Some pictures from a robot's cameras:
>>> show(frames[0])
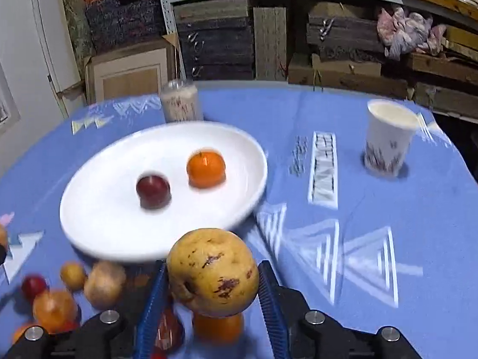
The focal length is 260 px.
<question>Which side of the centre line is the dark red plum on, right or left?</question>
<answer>Left</answer>
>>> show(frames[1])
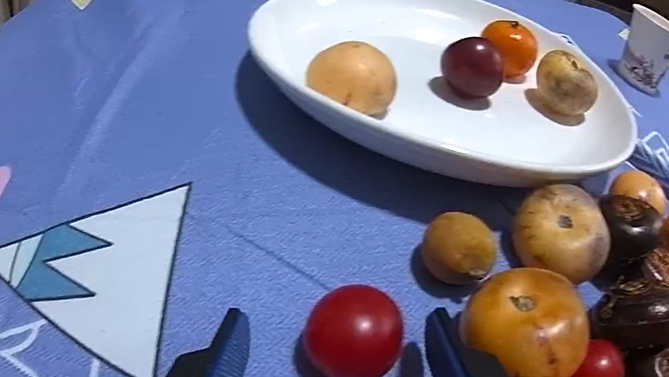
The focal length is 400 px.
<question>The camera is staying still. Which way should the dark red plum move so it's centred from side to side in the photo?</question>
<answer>Left</answer>
